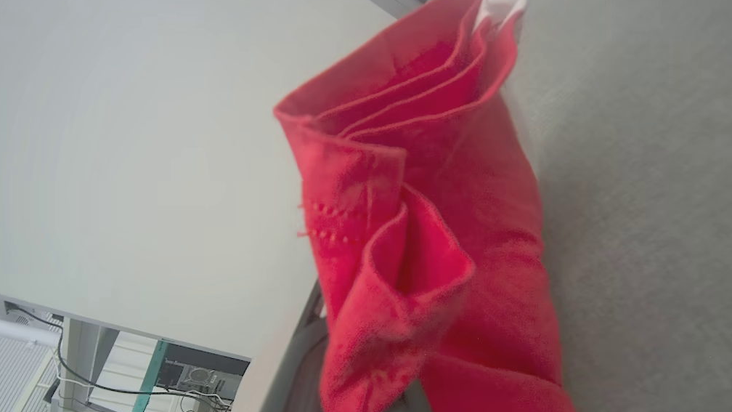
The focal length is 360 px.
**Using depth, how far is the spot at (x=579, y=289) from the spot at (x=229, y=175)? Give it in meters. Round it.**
As the crow flies, the spot at (x=579, y=289) to the spot at (x=229, y=175) is 0.64m.

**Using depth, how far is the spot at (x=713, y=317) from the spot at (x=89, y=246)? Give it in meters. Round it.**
As the crow flies, the spot at (x=713, y=317) to the spot at (x=89, y=246) is 0.96m.

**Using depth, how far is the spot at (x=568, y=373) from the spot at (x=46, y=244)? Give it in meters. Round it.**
As the crow flies, the spot at (x=568, y=373) to the spot at (x=46, y=244) is 0.93m.

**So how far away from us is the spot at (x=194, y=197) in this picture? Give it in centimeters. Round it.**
Seen from the camera, the spot at (x=194, y=197) lies at a depth of 70cm.

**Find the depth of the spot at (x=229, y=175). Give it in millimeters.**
In camera coordinates, the spot at (x=229, y=175) has a depth of 683mm.

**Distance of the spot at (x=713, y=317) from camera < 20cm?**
yes

